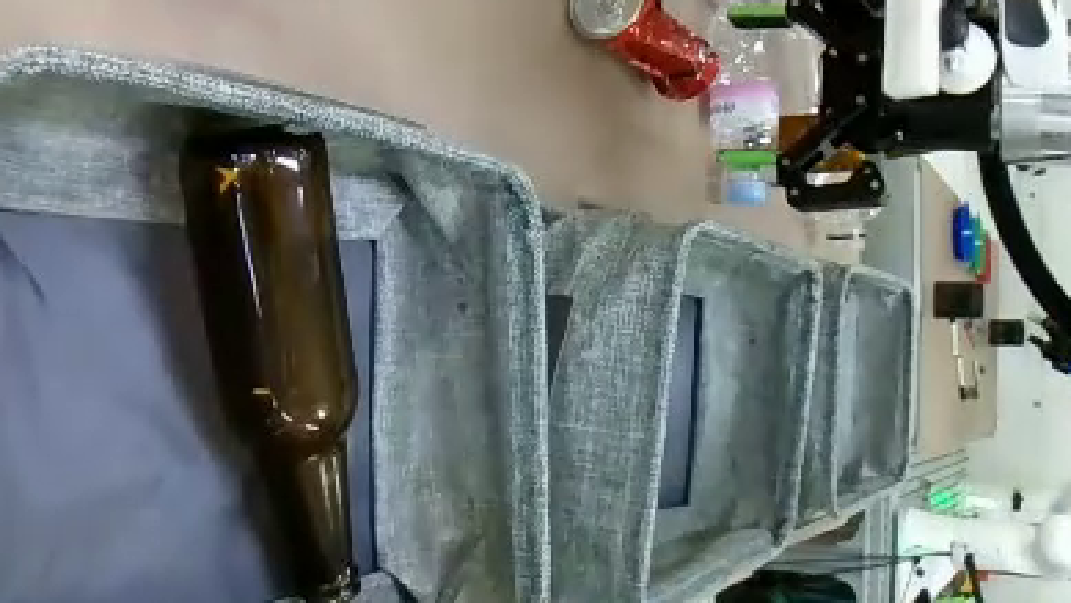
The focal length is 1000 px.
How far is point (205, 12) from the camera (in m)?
0.367
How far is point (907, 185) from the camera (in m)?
1.848
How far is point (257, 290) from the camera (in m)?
0.350
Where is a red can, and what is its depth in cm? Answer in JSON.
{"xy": [615, 1], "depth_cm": 58.8}
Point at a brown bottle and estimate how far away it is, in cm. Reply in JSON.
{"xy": [260, 227], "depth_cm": 34.1}
